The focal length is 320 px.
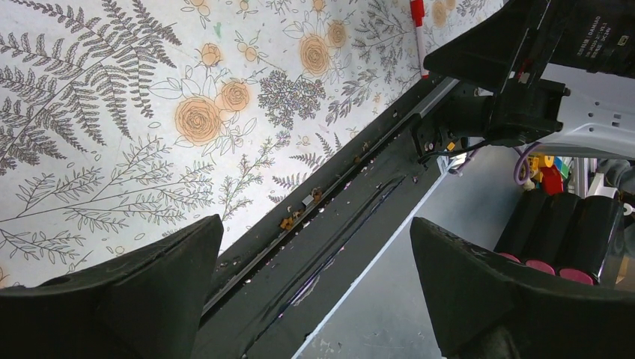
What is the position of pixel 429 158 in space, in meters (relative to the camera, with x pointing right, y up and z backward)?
(0.172, 0.038, -0.502)

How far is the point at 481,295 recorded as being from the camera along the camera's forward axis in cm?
8.4

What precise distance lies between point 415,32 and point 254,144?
0.988 ft

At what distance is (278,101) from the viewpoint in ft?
1.061

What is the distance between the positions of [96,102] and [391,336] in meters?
0.490

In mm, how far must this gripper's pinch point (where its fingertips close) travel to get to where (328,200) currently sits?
237

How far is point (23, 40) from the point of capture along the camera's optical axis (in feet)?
0.657

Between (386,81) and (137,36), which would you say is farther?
(386,81)

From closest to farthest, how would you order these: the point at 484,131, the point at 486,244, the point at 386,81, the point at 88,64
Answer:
1. the point at 88,64
2. the point at 386,81
3. the point at 484,131
4. the point at 486,244

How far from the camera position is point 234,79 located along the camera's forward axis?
0.291 meters

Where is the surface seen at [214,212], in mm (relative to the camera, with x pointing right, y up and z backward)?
(-96, -27, -294)

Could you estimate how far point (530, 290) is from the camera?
66mm

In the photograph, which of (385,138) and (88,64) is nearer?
(88,64)

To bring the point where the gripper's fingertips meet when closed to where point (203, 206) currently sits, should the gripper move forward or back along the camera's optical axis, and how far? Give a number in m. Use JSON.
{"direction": "forward", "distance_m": 0.138}

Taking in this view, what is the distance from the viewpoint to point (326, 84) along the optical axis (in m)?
0.361

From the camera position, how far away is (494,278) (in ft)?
0.258

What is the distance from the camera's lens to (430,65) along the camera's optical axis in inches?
12.26

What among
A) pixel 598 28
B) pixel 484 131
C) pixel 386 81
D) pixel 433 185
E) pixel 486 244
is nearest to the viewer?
pixel 598 28

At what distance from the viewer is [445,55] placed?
0.300 m

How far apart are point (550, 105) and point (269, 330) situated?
0.434m

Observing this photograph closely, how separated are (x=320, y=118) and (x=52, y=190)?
0.246m

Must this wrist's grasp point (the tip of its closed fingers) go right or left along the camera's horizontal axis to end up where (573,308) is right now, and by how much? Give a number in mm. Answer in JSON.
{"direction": "right", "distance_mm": 45}

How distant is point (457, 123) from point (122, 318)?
1.665 feet

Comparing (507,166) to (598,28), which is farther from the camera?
(507,166)

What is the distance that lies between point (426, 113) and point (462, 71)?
0.634 feet

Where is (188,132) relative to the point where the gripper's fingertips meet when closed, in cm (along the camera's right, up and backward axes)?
(-10.8, 6.1, -12.2)

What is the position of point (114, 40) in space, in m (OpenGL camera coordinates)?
(-0.148, 0.103, -0.229)
